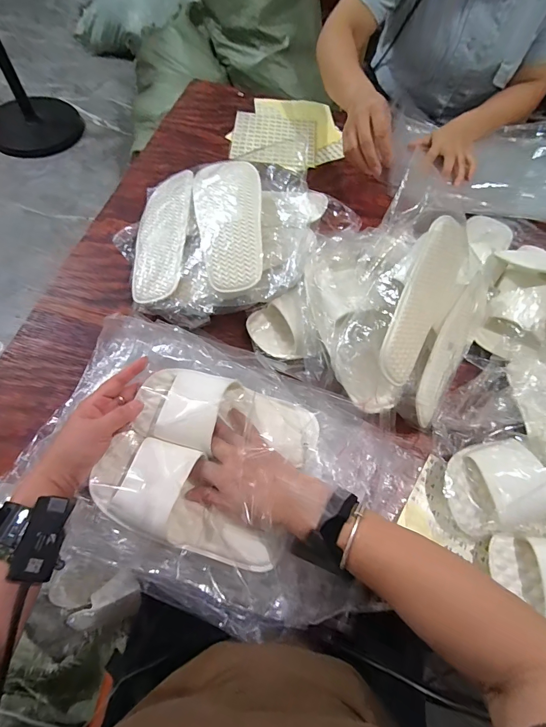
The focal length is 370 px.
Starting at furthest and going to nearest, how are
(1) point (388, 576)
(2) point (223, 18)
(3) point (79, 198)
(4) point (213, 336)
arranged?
(3) point (79, 198)
(2) point (223, 18)
(4) point (213, 336)
(1) point (388, 576)

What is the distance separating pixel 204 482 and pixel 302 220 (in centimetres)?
37.1

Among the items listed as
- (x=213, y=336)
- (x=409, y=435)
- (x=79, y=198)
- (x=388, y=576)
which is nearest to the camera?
(x=388, y=576)

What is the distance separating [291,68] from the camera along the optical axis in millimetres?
1452

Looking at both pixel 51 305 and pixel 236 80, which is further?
pixel 236 80

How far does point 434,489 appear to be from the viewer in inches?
18.12

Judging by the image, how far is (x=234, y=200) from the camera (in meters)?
0.52

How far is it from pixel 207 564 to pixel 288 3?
190.4 cm

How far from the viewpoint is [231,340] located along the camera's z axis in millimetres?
531

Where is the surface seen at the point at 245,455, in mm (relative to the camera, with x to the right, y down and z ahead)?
(-30, 100, 400)

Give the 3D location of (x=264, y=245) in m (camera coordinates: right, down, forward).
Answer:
(-0.012, -0.168, 0.520)

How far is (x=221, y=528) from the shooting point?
1.344 feet

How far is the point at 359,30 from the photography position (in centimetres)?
74.5

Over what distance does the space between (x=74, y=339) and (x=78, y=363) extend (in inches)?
1.72

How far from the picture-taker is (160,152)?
0.72 m

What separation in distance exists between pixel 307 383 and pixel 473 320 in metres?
0.24

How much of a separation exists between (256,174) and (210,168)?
0.08 metres

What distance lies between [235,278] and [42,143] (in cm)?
178.7

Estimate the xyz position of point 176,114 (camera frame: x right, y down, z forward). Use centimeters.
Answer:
(-20.6, -53.4, 78.4)

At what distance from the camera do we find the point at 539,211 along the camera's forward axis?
2.192ft

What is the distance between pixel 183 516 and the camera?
41.5cm

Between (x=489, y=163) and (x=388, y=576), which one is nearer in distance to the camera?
(x=388, y=576)

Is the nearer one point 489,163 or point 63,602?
point 63,602
